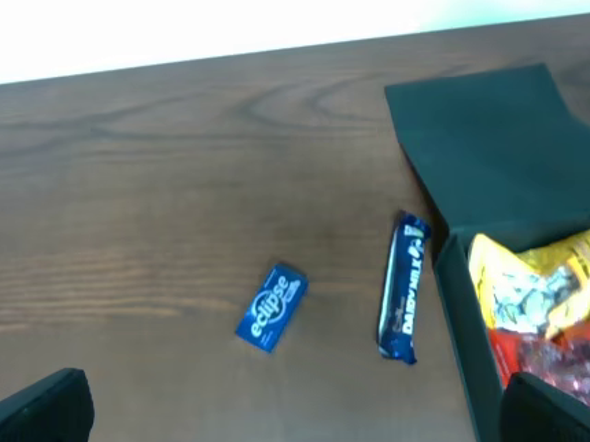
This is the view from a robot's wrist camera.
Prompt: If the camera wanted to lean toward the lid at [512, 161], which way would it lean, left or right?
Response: right

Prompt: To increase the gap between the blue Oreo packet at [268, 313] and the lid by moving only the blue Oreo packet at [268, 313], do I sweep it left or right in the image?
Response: left

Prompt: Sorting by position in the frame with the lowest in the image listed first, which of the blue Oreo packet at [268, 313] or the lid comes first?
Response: the blue Oreo packet

